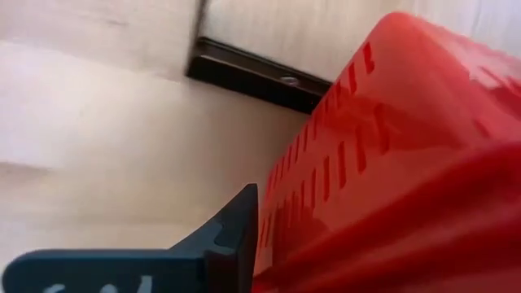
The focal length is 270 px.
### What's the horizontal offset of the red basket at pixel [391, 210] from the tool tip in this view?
Right: 0.7 in

